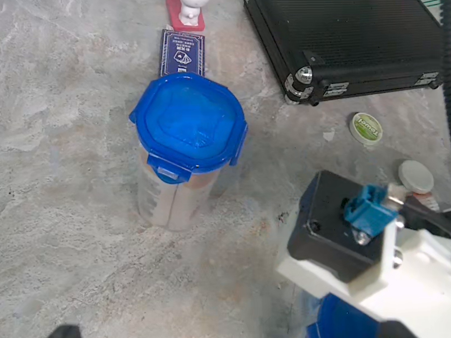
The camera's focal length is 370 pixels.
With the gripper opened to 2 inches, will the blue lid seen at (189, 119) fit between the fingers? no
